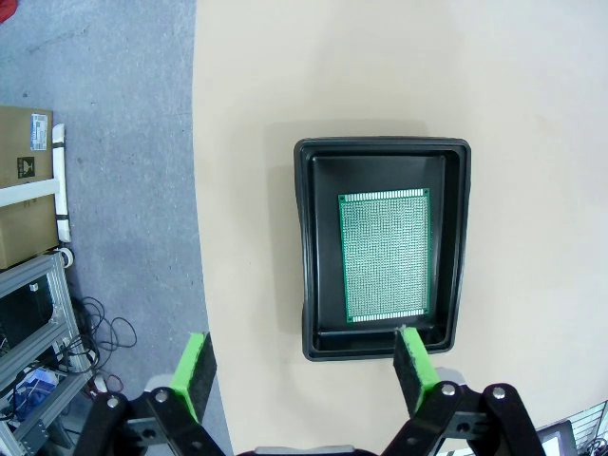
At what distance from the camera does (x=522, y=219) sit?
0.947ft

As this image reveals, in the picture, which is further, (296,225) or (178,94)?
(178,94)

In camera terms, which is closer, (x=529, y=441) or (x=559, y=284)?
(x=529, y=441)

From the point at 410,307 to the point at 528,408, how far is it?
0.860 feet

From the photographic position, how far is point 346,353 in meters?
0.29

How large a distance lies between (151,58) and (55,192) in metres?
0.66

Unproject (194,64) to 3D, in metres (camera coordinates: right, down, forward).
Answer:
(-0.096, -0.147, 0.264)

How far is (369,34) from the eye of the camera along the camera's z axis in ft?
0.84

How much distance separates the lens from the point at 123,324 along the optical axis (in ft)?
4.23

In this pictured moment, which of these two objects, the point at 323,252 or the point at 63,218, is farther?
the point at 63,218

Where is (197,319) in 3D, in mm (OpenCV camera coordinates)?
(-420, 341, 1266)

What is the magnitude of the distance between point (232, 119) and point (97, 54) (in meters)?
1.21

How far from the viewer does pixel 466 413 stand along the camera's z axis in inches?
3.43

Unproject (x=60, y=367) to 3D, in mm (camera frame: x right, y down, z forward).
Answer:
(-1081, 596, 1155)

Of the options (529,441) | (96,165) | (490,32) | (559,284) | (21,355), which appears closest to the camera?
(529,441)

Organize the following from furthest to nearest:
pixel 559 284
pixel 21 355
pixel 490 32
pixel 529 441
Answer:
pixel 21 355 > pixel 559 284 > pixel 490 32 > pixel 529 441

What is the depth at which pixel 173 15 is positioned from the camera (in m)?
1.00

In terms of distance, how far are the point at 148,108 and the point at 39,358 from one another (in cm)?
114.8

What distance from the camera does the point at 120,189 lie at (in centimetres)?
115.0

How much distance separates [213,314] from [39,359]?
1.39 meters

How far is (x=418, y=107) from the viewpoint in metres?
0.27

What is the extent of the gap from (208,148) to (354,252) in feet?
0.51

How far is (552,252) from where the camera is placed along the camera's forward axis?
29.6 centimetres
